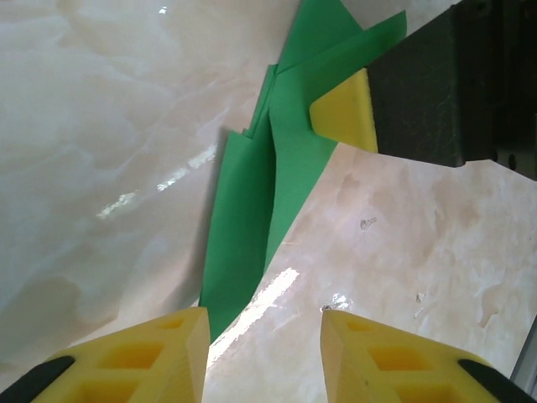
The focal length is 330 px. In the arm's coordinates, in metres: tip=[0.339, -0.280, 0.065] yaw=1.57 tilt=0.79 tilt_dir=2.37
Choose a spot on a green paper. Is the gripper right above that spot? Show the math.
Green paper: pixel (273, 165)
Where the gripper would land: (195, 296)
Error right in the picture: about 0.037 m
Error up in the picture: about 0.057 m
Picture right, in the arm's axes = (cos(yaw), sin(yaw)) = (cos(1.57), sin(1.57)) = (0.001, 1.000)
Picture up, in the arm's axes = (-sin(yaw), cos(yaw)) = (-1.000, 0.001)
Move = error right * picture right + error up * picture up = 0.037 * (0.001, 1.000) + 0.057 * (-1.000, 0.001) = (-0.057, 0.037) m
Target = tip + move = (0.339, -0.280) + (-0.057, 0.037) = (0.282, -0.243) m
Length of the move = sqrt((-0.057)^2 + 0.037^2) = 0.068 m
Lined up (within 0.02 m)? 0.068 >= 0.02, so no
